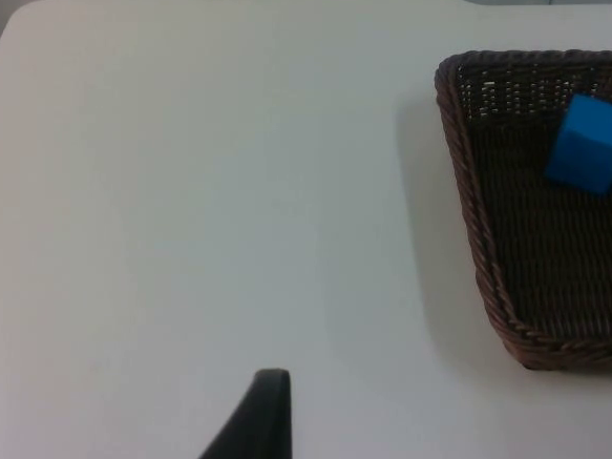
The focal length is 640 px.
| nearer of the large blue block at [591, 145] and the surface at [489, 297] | the surface at [489, 297] |
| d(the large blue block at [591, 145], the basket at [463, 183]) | 4.5 inches |
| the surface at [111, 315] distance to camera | 18.3 inches |
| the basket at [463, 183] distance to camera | 17.9 inches |
